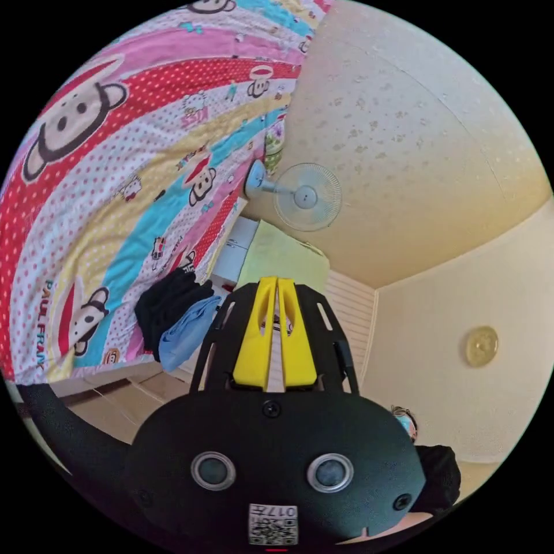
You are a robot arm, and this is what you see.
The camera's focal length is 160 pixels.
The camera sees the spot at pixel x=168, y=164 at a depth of 24.5 centimetres.
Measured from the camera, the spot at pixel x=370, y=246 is 158.2 centimetres away.
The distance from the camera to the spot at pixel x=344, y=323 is 219.3 centimetres.
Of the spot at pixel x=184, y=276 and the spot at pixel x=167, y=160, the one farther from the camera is the spot at pixel x=184, y=276.
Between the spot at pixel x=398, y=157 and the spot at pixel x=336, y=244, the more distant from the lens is the spot at pixel x=336, y=244.
